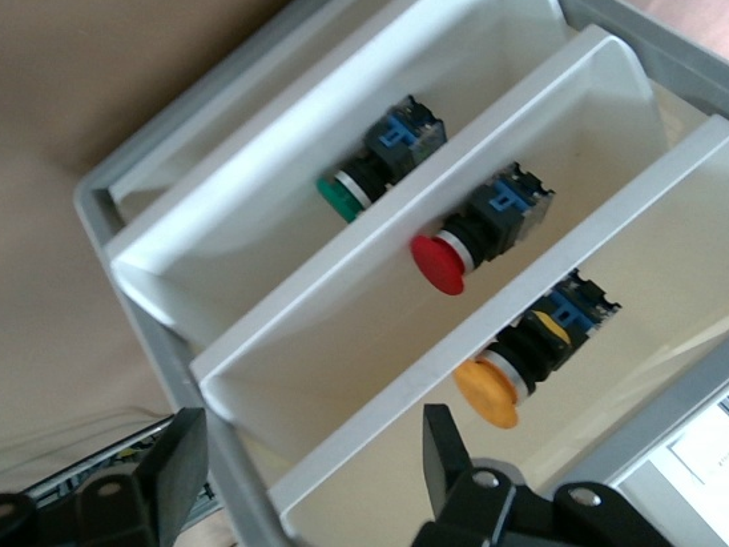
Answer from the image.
**Operator question: is the button at (x=491, y=391) on the right of the gripper? (yes/no)**
yes

**What's the distance between the gripper's fingertips and the drawer at (x=664, y=269)? Reply in plain English.**
Straight-line range from the fingertips to the drawer at (x=664, y=269): 28.5 cm.

**Tell me the distance from the camera to the button at (x=491, y=391). Reply in plain English.**
The button at (x=491, y=391) lies at roughly 22.0 cm from the camera.

